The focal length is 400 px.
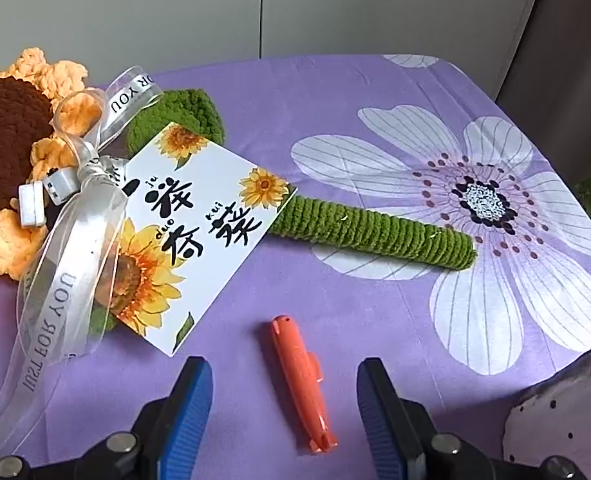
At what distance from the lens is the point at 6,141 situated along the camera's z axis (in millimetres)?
183

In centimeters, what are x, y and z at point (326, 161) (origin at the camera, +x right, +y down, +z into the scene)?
(2.2, -5.5, 27.3)

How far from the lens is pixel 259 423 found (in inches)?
6.49

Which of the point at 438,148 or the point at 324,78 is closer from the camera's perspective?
the point at 438,148

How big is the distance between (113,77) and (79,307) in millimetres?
482

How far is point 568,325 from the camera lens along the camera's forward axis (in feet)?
0.681

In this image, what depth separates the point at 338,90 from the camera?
334 mm

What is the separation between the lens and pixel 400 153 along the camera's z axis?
0.935 feet

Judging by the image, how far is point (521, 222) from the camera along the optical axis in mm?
257

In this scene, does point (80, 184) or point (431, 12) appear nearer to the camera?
point (80, 184)

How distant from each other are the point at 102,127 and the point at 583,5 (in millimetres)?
835

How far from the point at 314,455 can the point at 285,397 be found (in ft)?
0.101

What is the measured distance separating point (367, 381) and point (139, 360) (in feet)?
0.405

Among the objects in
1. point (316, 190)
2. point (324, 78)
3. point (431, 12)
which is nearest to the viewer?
point (316, 190)

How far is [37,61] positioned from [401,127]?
30.2cm

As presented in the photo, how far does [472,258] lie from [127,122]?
0.225 m

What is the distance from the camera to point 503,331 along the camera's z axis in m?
0.202

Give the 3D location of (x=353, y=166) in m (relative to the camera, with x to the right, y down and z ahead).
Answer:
(0.041, -0.051, 0.272)

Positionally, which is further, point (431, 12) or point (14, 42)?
point (431, 12)

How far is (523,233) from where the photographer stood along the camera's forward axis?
0.823 feet

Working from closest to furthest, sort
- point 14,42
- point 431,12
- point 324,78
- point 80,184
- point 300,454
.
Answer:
1. point 300,454
2. point 80,184
3. point 324,78
4. point 14,42
5. point 431,12

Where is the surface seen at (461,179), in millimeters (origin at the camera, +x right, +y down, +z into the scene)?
(123, -46, 272)

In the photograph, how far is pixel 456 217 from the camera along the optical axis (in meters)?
0.253
